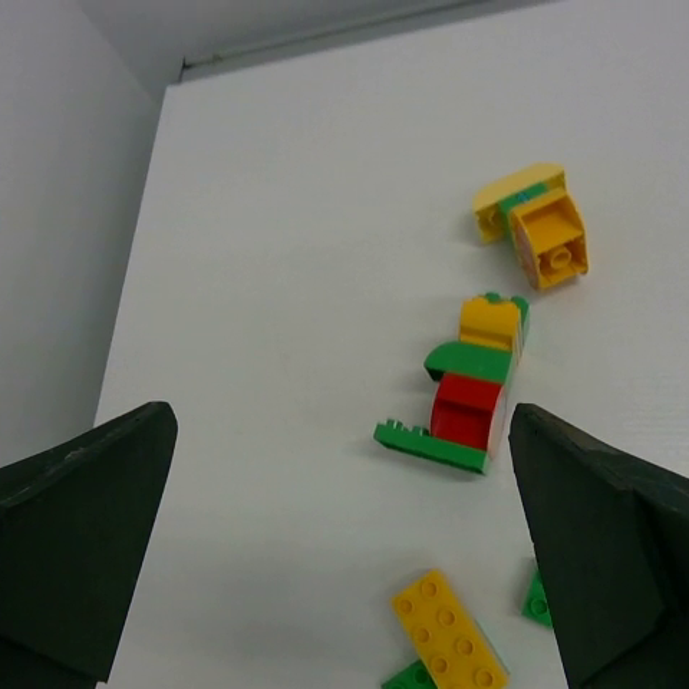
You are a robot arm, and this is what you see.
The way the yellow block at 490,323 must go, vertically in the frame, to land at the yellow-orange lego at 451,646 is down.
With the camera unmoved, the horizontal direction the yellow-orange lego at 451,646 must move in to be centred is left.
The correct sideways move for the gripper to avoid the yellow block at 490,323 is to the left.
